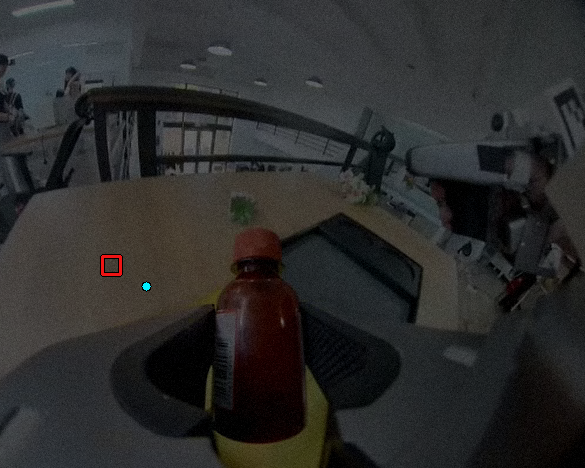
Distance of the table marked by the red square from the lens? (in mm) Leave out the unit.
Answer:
186
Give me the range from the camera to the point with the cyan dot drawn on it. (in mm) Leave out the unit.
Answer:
194
